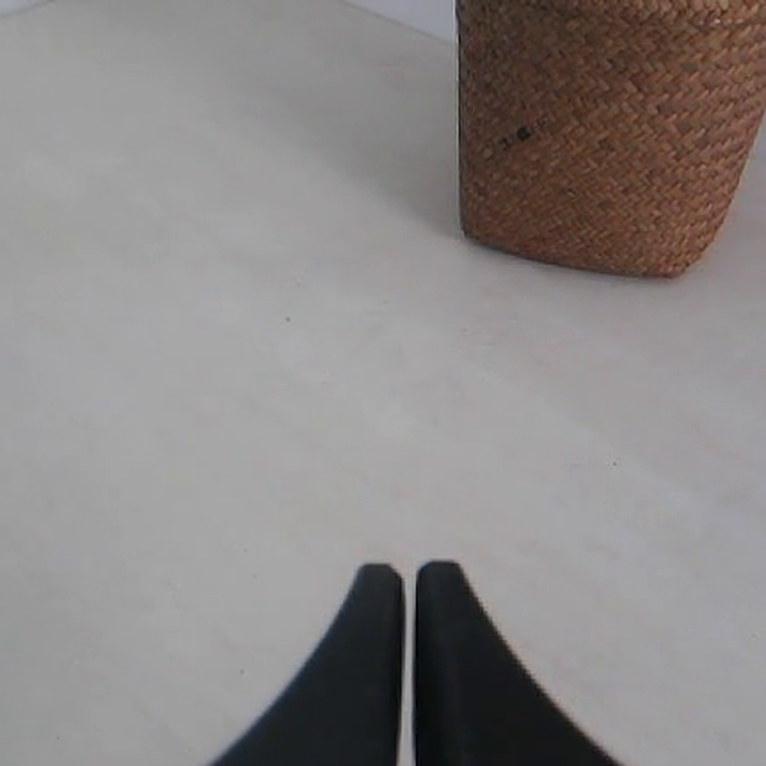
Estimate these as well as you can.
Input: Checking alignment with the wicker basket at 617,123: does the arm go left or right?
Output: It's right for the wicker basket at 617,123.
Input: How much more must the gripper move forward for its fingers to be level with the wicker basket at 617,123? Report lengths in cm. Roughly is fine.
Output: About 41 cm, forward only.
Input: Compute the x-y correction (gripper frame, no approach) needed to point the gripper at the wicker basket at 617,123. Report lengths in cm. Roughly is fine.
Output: You'd move 12 cm right and 4 cm up.
